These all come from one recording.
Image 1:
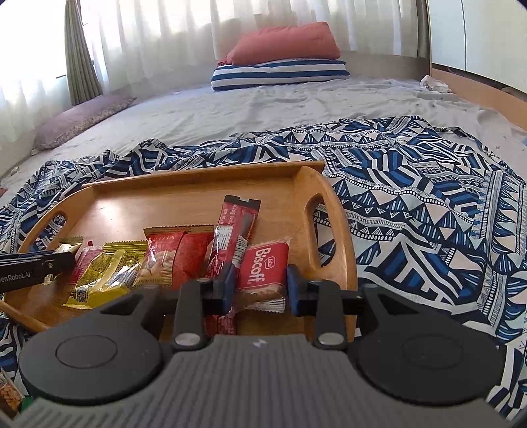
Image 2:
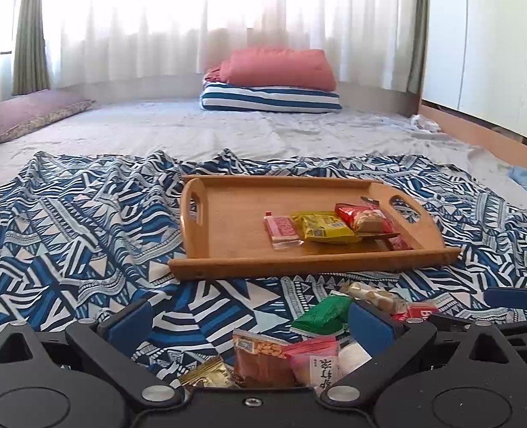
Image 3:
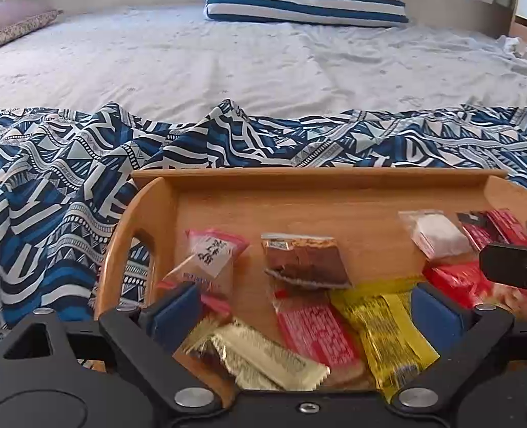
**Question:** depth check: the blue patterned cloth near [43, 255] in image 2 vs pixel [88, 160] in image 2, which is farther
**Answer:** Pixel [88, 160] in image 2

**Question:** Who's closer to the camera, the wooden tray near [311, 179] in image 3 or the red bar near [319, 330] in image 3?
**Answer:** The red bar

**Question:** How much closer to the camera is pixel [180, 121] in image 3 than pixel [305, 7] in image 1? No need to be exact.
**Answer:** 0.61 m

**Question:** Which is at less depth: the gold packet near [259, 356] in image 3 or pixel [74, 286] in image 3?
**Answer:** The gold packet near [259, 356] in image 3

